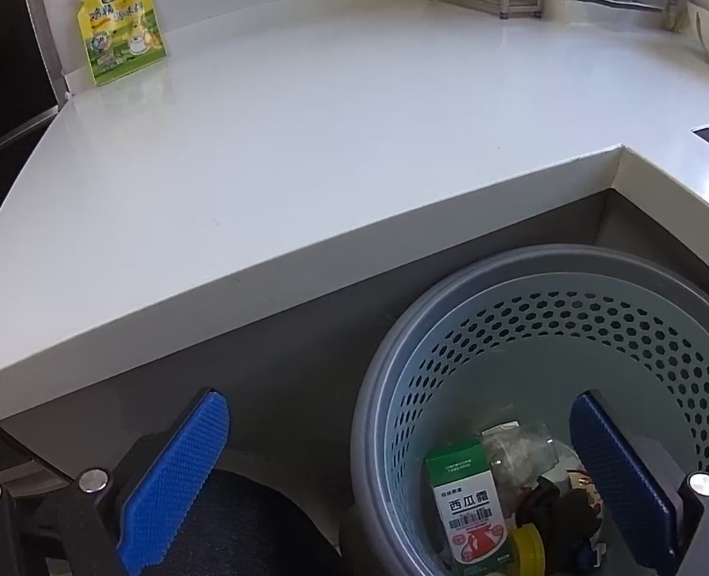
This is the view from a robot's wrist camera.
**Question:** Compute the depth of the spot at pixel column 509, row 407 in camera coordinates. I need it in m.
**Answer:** 0.390 meters

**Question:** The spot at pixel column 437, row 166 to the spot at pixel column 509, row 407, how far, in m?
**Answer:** 0.265 meters

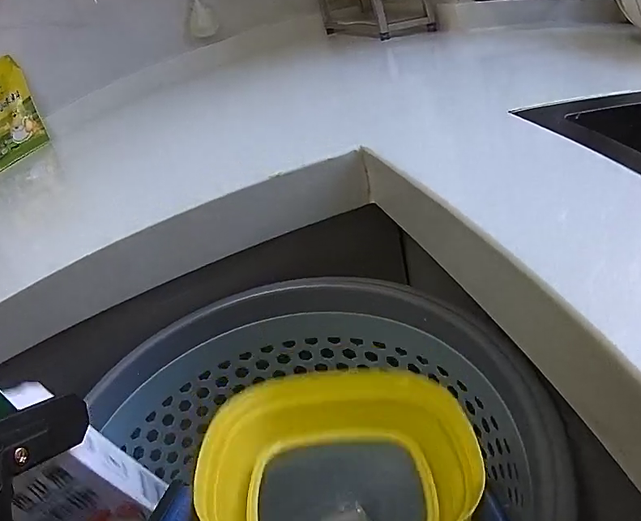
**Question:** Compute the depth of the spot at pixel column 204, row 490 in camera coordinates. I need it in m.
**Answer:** 0.114 meters

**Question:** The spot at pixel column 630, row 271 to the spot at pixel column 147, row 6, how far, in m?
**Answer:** 0.782 meters

